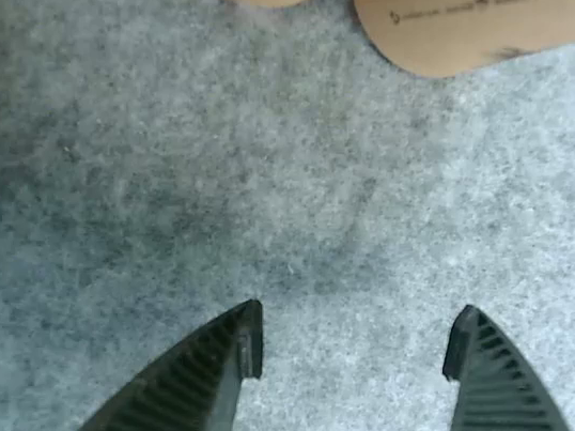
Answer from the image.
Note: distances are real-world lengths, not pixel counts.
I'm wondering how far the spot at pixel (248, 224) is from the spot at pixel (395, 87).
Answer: 0.061 meters
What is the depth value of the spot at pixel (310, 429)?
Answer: 0.135 meters
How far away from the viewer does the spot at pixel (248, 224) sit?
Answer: 0.135 meters
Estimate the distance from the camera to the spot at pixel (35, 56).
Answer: 0.128 meters
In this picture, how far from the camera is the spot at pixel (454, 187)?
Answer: 0.147 meters
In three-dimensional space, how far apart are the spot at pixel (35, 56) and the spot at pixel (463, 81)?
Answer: 0.122 meters
